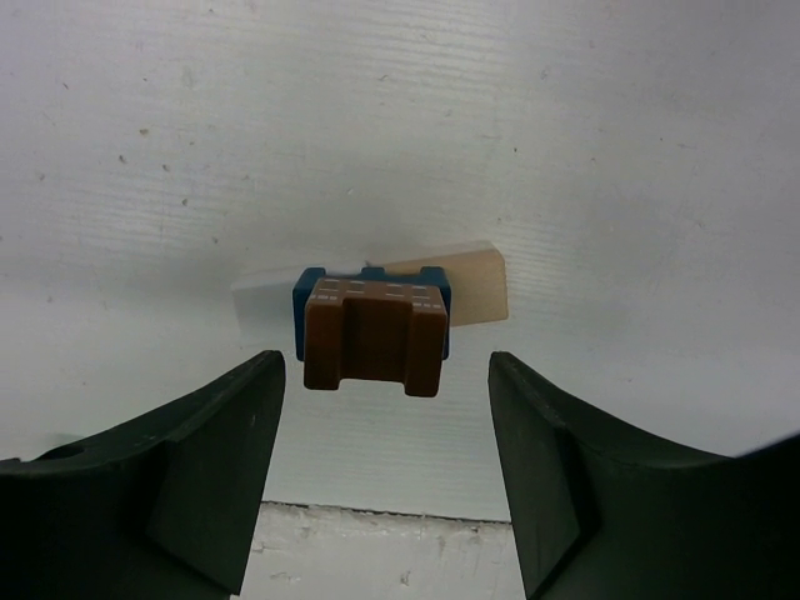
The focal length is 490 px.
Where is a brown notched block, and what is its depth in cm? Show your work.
Location: (370, 330)
Opposite edges: (305, 332), (444, 341)
Span in the image = √((444 − 305)² + (341 − 332)²) = 139 px
Actual span ≈ 4.4 cm
Depth = focal length × actual span ÷ span in the image = 490 × 4.4 ÷ 139 = 15.5 cm
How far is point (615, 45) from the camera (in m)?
0.20
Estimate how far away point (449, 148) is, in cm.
21.5
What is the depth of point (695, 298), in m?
0.24
